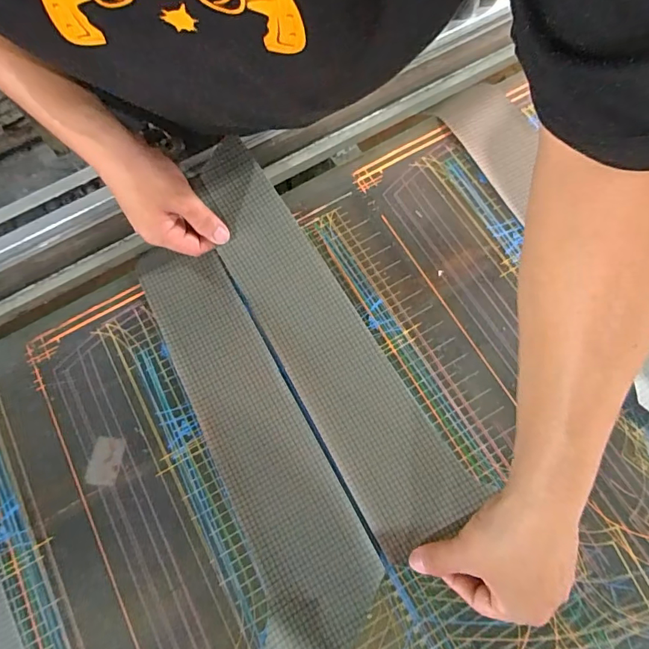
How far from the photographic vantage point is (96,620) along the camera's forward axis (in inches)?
14.94

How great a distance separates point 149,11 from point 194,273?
25.8 cm

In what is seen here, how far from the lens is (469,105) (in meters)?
0.533

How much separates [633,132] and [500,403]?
0.912 feet

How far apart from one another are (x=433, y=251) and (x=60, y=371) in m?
0.408

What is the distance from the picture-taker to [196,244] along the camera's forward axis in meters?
0.452

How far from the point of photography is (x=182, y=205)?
413 mm

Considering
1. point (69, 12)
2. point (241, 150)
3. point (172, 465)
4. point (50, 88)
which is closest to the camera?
point (69, 12)

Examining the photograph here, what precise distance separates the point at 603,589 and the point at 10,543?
20.55 inches

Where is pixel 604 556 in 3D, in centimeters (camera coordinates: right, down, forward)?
(24.1, 20.0, 38.0)

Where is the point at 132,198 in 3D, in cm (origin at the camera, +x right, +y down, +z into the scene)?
(-17.5, -11.5, 40.3)

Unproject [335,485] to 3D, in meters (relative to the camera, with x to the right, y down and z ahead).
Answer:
(0.010, 0.147, 0.403)

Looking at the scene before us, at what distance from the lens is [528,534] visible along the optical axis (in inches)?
11.31

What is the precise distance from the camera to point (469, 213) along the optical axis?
1.604 ft

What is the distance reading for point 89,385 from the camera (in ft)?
1.459

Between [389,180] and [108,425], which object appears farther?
[389,180]

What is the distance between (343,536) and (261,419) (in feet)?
0.423

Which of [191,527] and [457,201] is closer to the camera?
[191,527]

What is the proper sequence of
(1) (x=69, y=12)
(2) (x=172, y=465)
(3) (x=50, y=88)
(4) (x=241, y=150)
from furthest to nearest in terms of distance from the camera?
1. (4) (x=241, y=150)
2. (2) (x=172, y=465)
3. (3) (x=50, y=88)
4. (1) (x=69, y=12)

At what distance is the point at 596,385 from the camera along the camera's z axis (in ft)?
0.818

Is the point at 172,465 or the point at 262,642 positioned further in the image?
the point at 172,465

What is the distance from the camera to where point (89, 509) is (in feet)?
1.339

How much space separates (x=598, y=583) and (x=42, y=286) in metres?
0.613
